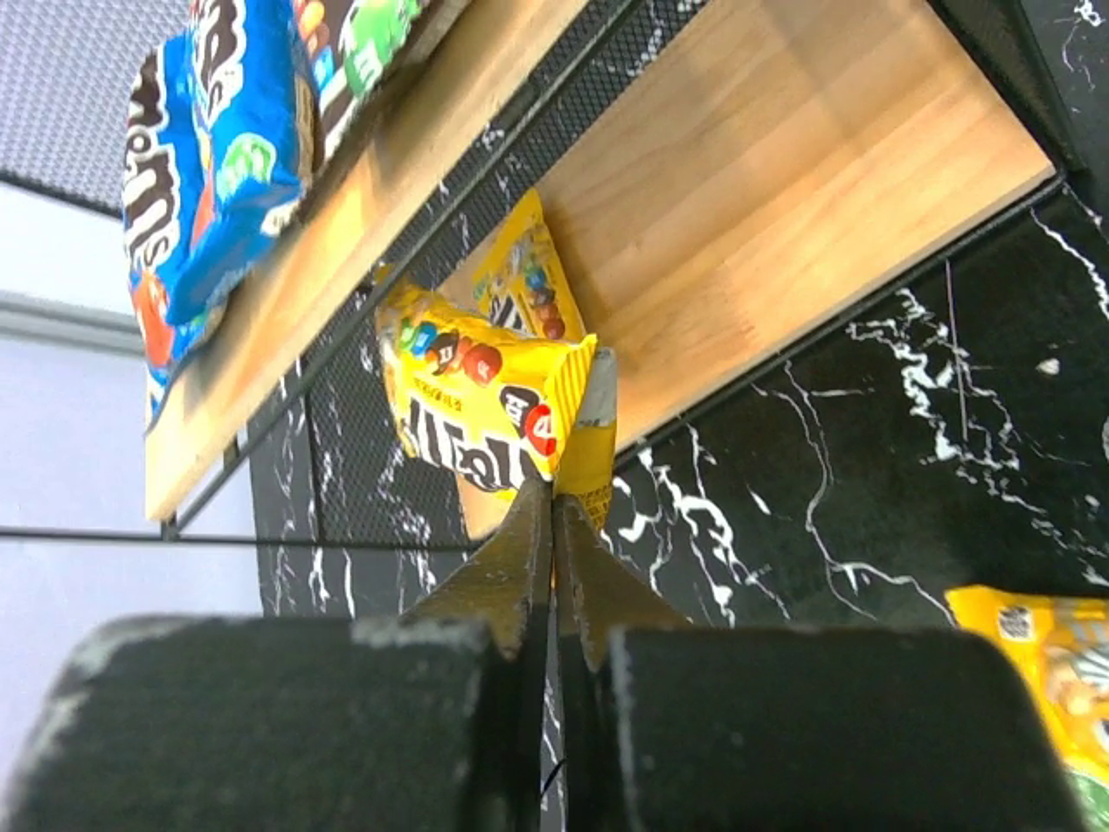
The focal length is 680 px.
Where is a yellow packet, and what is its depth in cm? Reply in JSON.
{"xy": [482, 397], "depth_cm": 14.8}
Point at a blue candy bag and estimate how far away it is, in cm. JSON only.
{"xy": [163, 181], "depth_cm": 21.1}
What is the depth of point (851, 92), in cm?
23.4
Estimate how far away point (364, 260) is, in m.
0.16
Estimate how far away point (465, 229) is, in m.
0.42
